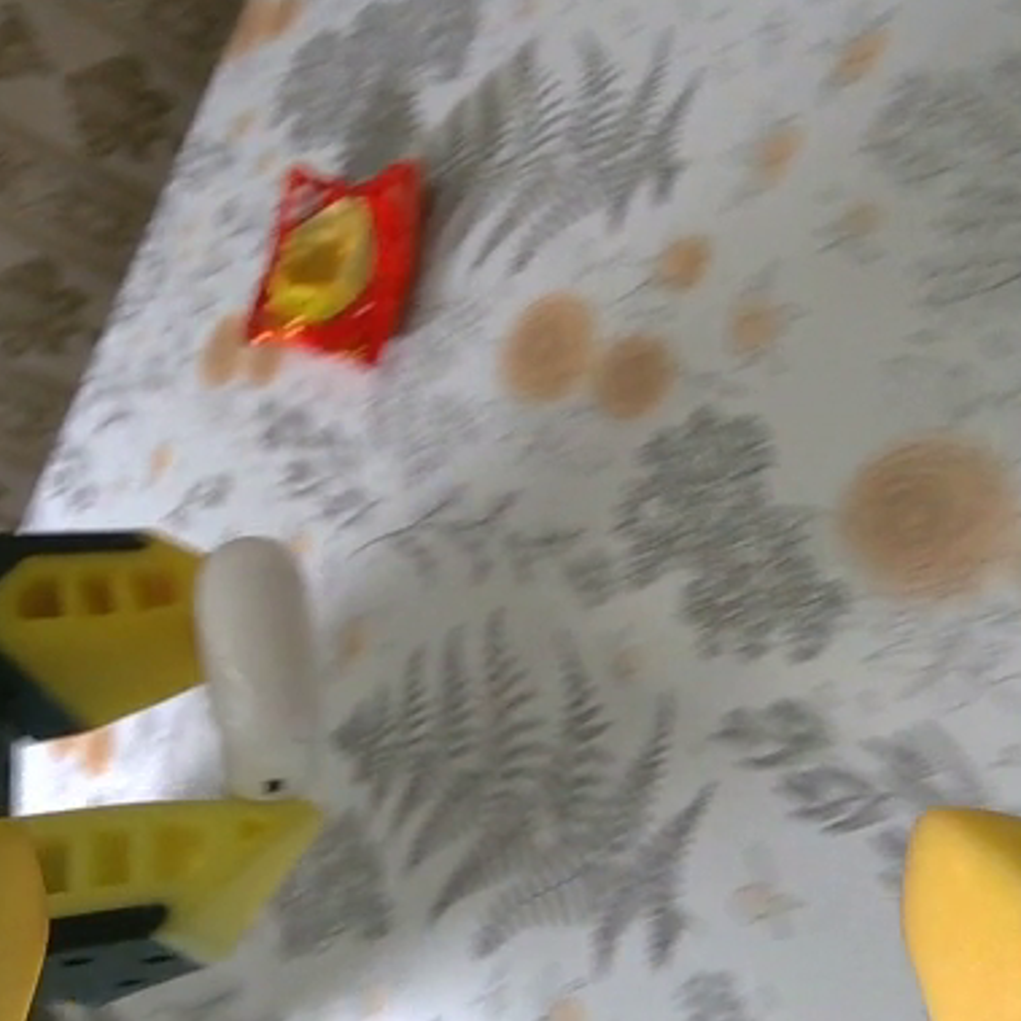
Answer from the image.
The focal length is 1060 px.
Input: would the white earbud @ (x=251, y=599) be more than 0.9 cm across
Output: Yes.
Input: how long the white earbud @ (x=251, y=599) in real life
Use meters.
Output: Roughly 0.051 m.
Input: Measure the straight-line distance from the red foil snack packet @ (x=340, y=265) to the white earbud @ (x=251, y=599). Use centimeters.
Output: Roughly 26.8 cm.
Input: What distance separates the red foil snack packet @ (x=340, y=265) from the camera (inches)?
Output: Roughly 17.6 in.
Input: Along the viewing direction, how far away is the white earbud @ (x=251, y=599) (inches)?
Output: Roughly 8.0 in.
